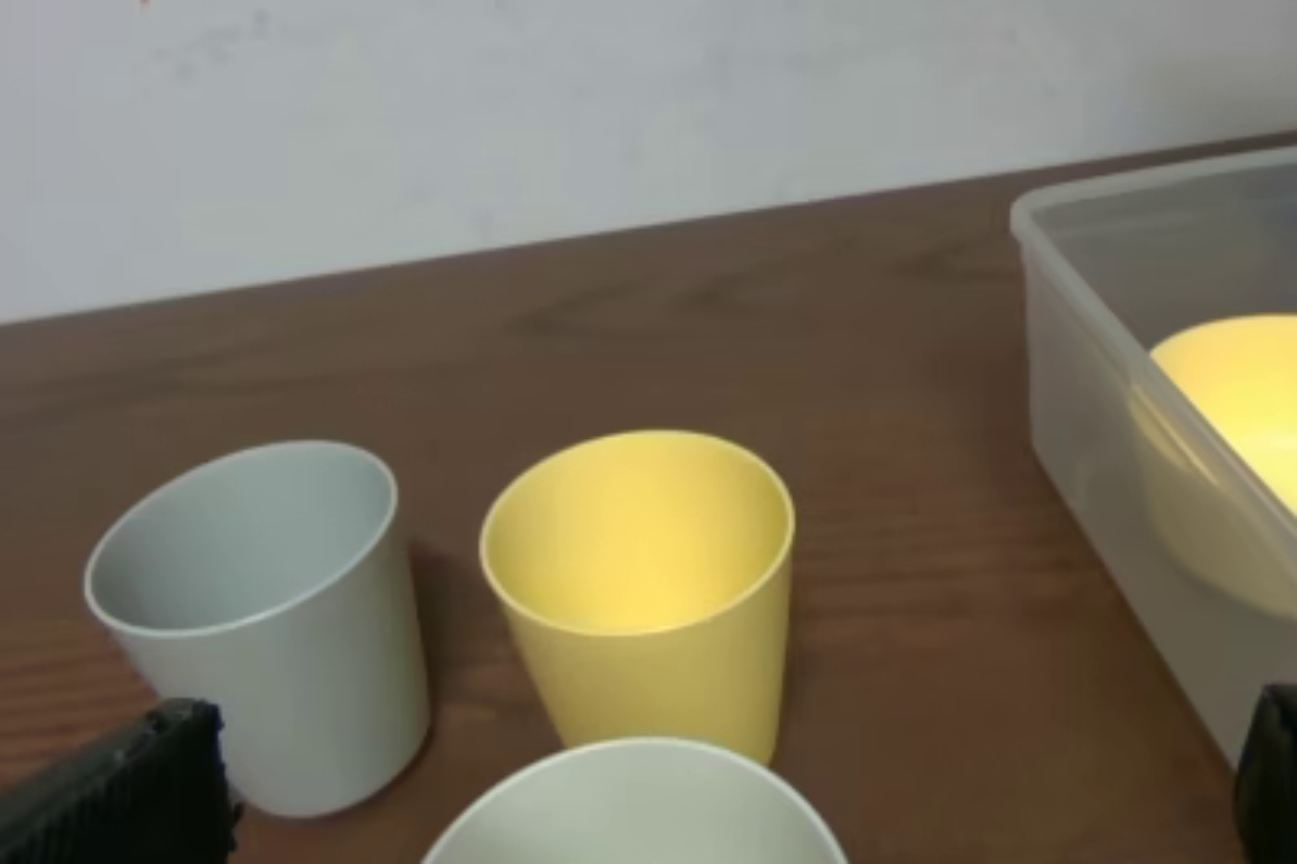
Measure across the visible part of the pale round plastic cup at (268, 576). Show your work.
Actual size ≈ 10.1 cm
Endpoints: (188, 473), (410, 759)
Size in pixels = √((410 - 188)² + (759 - 473)²) = 362 px
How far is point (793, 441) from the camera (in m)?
0.420
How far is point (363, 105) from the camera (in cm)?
54.2
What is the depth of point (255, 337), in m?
0.537
